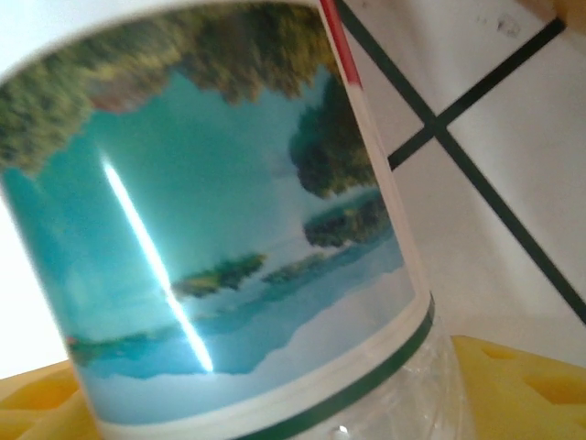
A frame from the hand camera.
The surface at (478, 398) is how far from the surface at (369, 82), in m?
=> 0.079m.
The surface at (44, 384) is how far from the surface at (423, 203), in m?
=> 0.096m.
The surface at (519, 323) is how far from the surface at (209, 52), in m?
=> 0.106m.
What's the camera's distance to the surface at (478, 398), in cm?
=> 7.4cm.
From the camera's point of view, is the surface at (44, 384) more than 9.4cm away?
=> No.
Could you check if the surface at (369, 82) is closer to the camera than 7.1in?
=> Yes.
